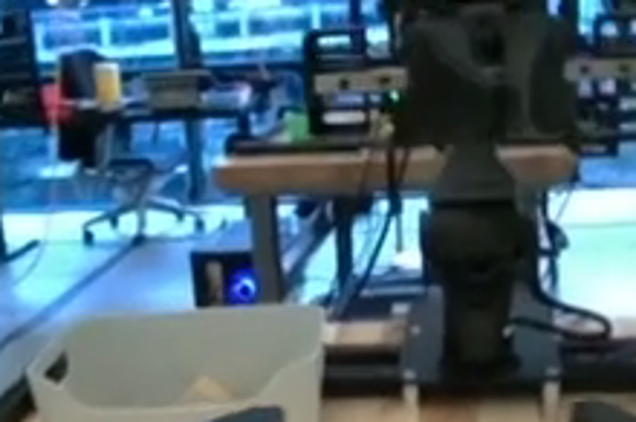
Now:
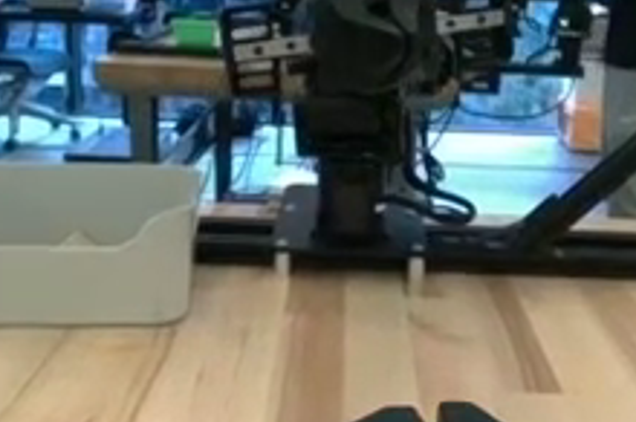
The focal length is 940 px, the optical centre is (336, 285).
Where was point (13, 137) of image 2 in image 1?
[141, 231]
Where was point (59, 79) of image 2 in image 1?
[181, 170]
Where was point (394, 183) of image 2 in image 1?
[523, 303]
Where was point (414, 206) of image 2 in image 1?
[546, 327]
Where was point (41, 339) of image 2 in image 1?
out of view
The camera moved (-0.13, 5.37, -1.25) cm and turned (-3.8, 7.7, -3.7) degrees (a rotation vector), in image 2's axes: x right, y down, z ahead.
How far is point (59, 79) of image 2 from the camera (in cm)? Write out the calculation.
In image 1: (181, 170)
Lens distortion: small
Without the rotation = (181, 170) rotated by (3.8, -7.7, 3.7) degrees = (55, 87)
Shift in y = 87 - 79 = 8 px, too small to triangulate
Estimated depth ≈ 405.5 cm
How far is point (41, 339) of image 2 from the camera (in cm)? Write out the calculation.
In image 1: out of view, so can't triangulate
Estimated depth ≈ 60.6 cm
